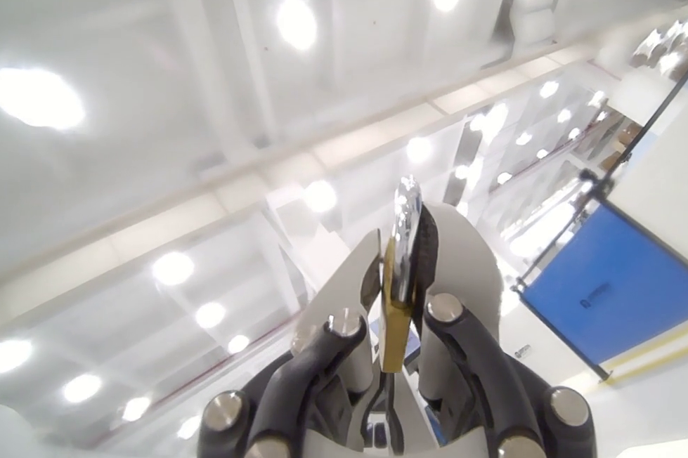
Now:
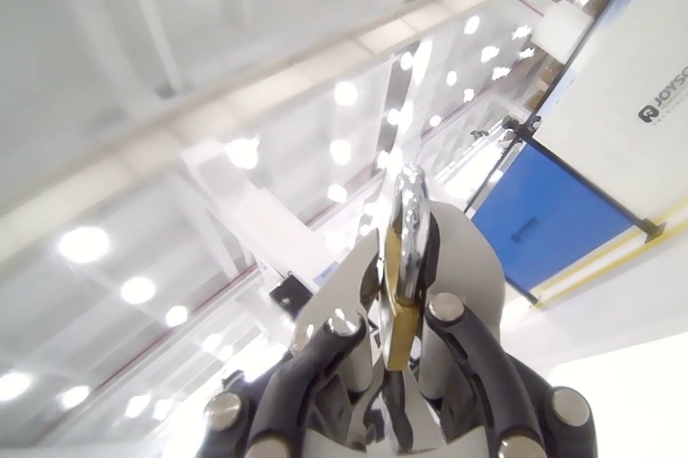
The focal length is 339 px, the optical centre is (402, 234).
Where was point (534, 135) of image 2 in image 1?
[609, 197]
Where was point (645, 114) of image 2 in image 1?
out of view
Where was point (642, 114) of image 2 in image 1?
out of view
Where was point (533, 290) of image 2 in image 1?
[603, 364]
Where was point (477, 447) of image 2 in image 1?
on the gripper
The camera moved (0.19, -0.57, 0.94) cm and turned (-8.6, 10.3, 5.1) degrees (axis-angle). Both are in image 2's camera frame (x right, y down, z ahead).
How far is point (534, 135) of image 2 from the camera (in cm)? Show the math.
In image 1: (609, 197)
Lens distortion: small
With the camera's turn undone = (609, 197) rotated by (8.6, -10.3, -5.1) degrees = (532, 135)
Shift in x = 532 − 534 = -2 px, too small to triangulate
Depth ≈ 239.1 cm
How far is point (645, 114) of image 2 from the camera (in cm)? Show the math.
In image 1: out of view, so can't triangulate
Depth ≈ 185.6 cm
